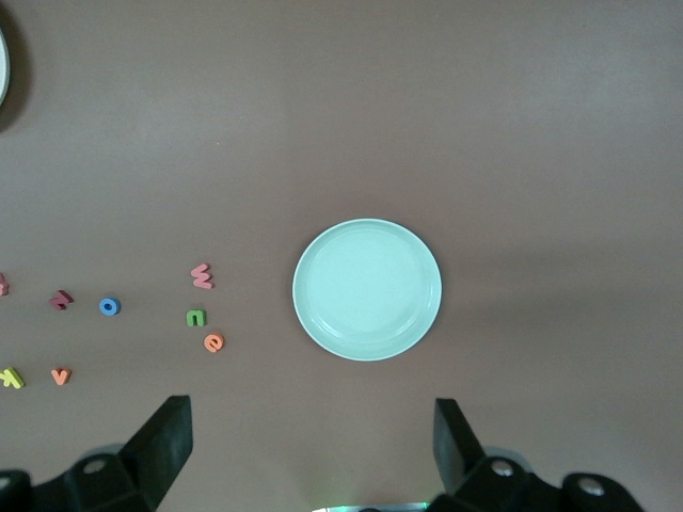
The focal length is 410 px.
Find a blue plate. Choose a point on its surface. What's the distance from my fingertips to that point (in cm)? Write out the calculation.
Where the fingertips would meet: at (316, 407), depth ≈ 16.4 cm
Blue plate: at (366, 292), depth ≈ 57.2 cm
Forward = object depth − fingertip depth = 57.2 − 16.4 = 40.8 cm
Right of the fingertips ≈ 4.2 cm
Down from the fingertips ≈ -1.1 cm
Distance = √(forward² + right² + down²) = √(40.8² + 4.2² + (-1.1)²) = 41.0 cm
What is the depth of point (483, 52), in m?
0.509
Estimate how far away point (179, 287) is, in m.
0.579
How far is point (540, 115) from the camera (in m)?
0.523
